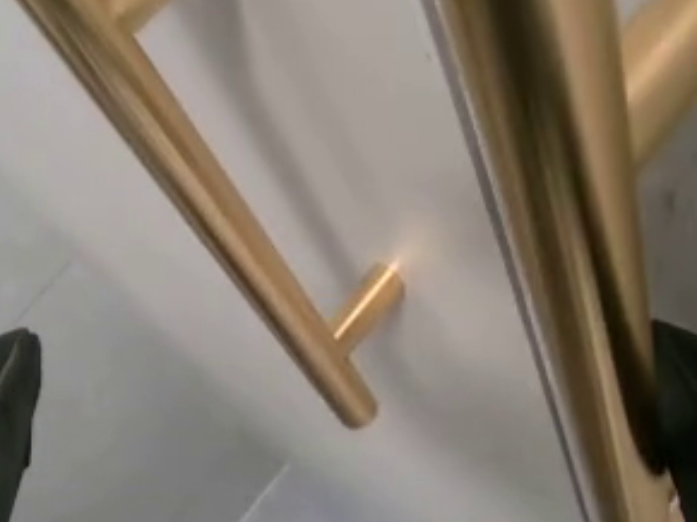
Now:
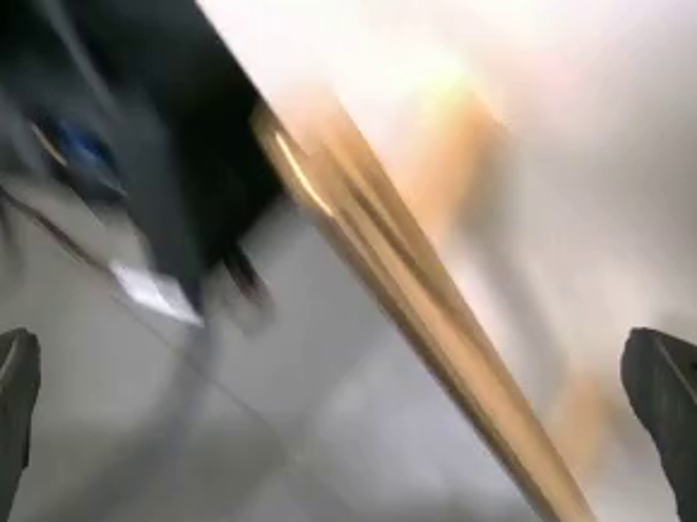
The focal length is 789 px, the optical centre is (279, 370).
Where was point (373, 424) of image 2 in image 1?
out of view
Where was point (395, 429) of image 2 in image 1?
out of view
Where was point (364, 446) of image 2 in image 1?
out of view
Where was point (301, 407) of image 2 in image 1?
out of view
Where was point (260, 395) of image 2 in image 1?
out of view
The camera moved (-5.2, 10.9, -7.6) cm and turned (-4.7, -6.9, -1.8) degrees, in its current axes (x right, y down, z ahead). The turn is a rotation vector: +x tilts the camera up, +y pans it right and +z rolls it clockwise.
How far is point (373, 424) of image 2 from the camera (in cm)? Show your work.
Match in image 1: out of view, so can't triangulate
Depth ~ 95.8 cm
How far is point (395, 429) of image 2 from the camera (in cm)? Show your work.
Match in image 1: out of view, so can't triangulate
Depth ~ 93.5 cm
